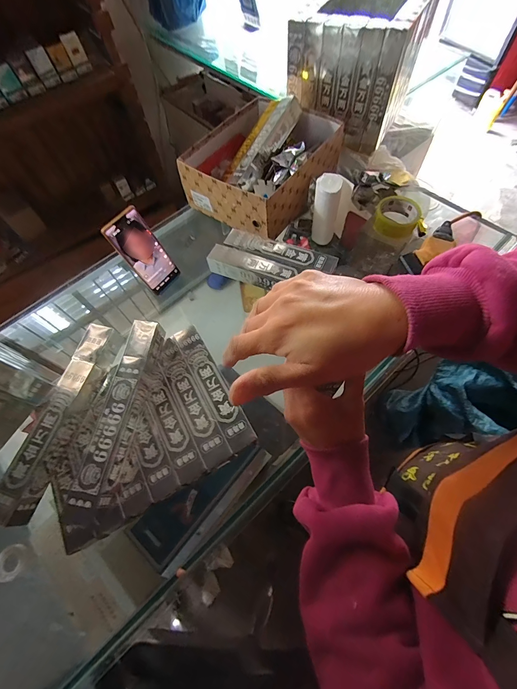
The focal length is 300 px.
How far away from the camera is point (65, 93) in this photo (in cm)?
102.8

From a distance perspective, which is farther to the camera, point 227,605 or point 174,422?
point 227,605

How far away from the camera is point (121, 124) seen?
1222 millimetres

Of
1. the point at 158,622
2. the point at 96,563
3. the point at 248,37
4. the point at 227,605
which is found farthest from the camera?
the point at 248,37

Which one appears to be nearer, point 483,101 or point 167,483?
point 167,483

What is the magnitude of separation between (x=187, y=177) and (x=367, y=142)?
45.9cm

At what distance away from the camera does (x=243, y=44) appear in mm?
1145

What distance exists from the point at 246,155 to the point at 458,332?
2.056ft

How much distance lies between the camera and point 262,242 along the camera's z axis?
0.589m

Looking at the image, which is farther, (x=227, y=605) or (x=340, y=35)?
(x=227, y=605)

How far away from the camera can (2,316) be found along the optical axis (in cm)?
129.4

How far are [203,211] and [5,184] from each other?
3.406 ft

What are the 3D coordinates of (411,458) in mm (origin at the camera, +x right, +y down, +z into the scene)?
(224, 167, 435)

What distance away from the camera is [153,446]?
439 millimetres

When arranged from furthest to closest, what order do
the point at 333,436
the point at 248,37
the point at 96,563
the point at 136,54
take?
1. the point at 136,54
2. the point at 248,37
3. the point at 96,563
4. the point at 333,436

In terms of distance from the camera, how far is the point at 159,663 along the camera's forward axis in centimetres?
64.6

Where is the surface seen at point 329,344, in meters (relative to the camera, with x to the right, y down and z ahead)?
(0.046, 0.000, 0.195)

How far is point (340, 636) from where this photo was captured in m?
0.242

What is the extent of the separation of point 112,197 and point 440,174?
193.7cm

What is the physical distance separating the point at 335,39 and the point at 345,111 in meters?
0.127

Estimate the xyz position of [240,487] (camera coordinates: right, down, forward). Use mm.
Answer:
(-35, 271, 560)

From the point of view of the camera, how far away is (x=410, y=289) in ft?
0.645

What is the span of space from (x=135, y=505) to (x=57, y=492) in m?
0.122
